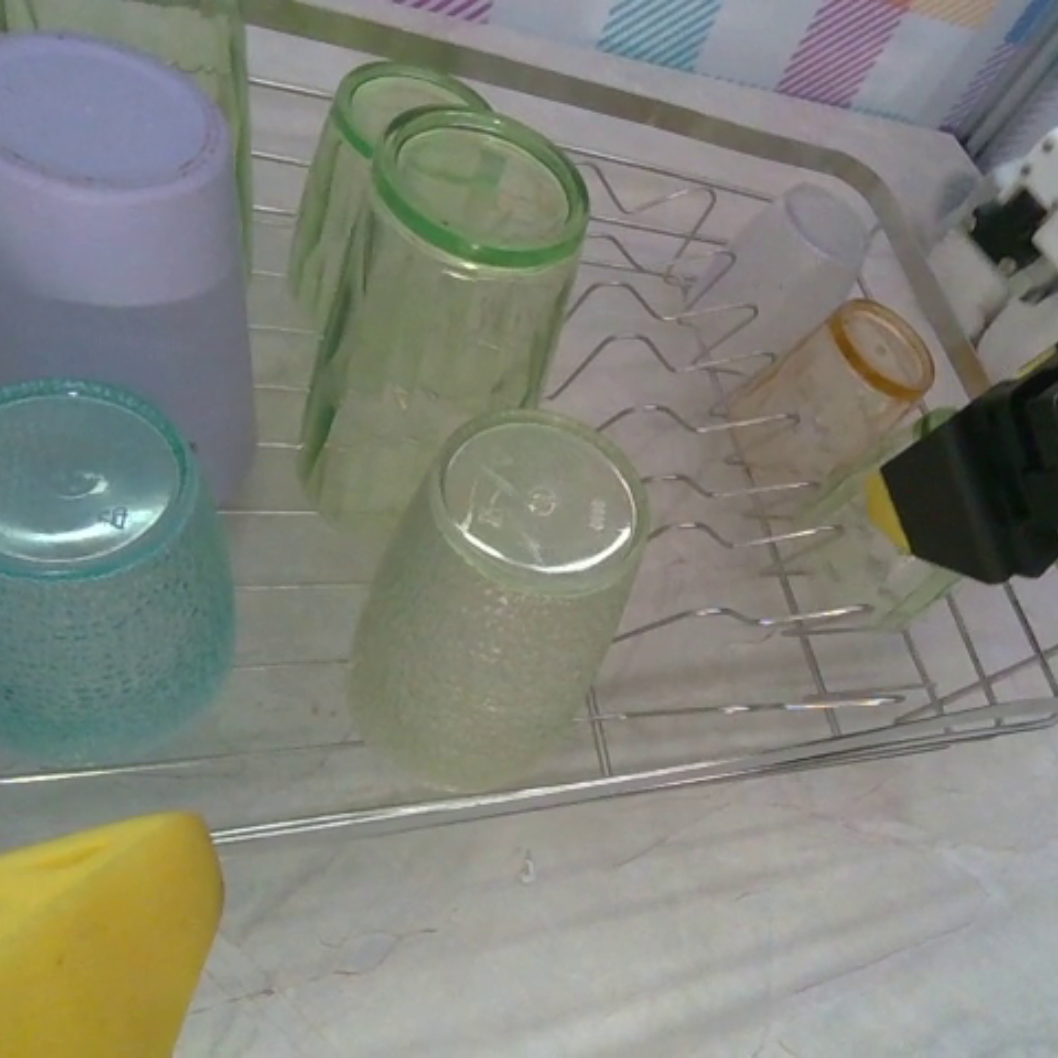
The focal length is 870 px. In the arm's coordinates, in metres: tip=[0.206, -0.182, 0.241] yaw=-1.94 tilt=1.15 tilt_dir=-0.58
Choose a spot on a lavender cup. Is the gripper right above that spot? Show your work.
Lavender cup: at (106, 199)
Where the gripper would land: below the image
Error right in the image ≈ -0.104 m
Error up in the image ≈ 0.147 m
Image right, in the arm's axes = (cos(yaw), sin(yaw)) = (cos(-1.94), sin(-1.94)) = (-0.361, -0.933)
Image up, in the arm's axes = (-sin(yaw), cos(yaw)) = (0.933, -0.361)
Move = error right * image right + error up * image up = -0.104 * (-0.361, -0.933) + 0.147 * (0.933, -0.361) = (0.175, 0.044) m
Goal = tip + move = (0.206, -0.182) + (0.175, 0.044) = (0.381, -0.138) m
Distance to move = sqrt(0.175^2 + 0.044^2) = 0.180 m
Lined up (within 0.02 m)? 0.180 >= 0.02, so no
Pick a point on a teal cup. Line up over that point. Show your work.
Teal cup: at (73, 563)
Where the gripper would land: below the image
Error right in the image ≈ -0.087 m
Error up in the image ≈ 0.076 m
Image right, in the arm's axes = (cos(yaw), sin(yaw)) = (cos(-1.94), sin(-1.94)) = (-0.361, -0.933)
Image up, in the arm's axes = (-sin(yaw), cos(yaw)) = (0.933, -0.361)
Move = error right * image right + error up * image up = -0.087 * (-0.361, -0.933) + 0.076 * (0.933, -0.361) = (0.102, 0.054) m
Goal = tip + move = (0.206, -0.182) + (0.102, 0.054) = (0.308, -0.128) m
Distance to move = sqrt(0.102^2 + 0.054^2) = 0.115 m
Lined up already (within 0.02 m)? 0.115 >= 0.02, so no
